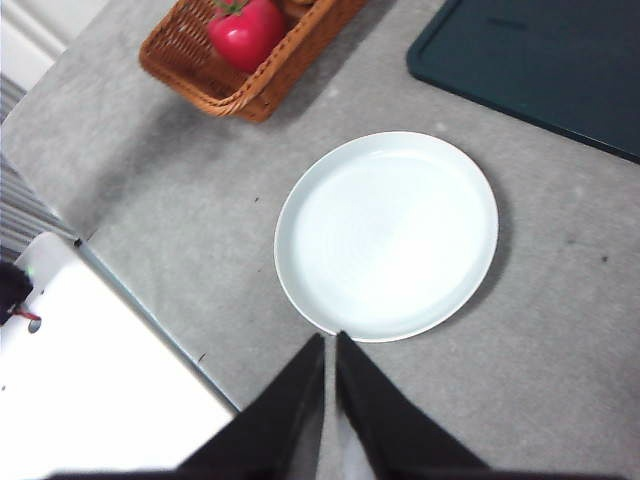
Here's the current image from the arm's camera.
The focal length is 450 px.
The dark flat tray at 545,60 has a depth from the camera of 38.6 cm.
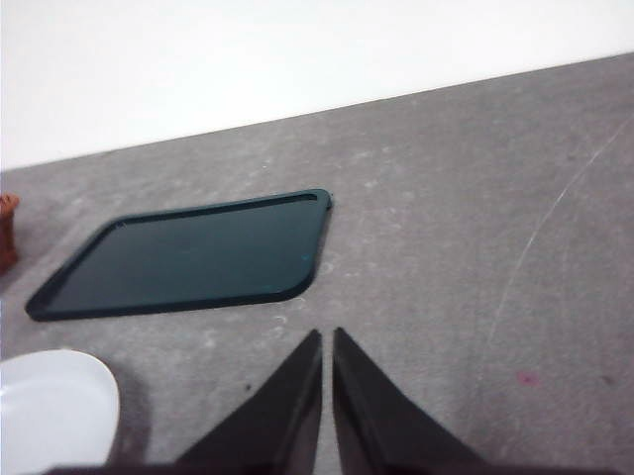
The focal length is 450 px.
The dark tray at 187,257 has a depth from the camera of 41.5 cm.
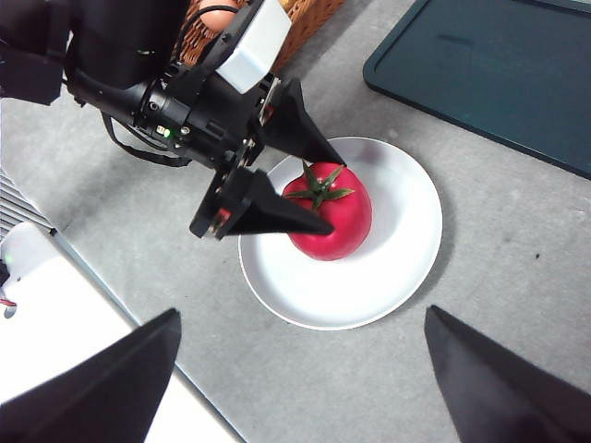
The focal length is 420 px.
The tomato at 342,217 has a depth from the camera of 32.8 cm.
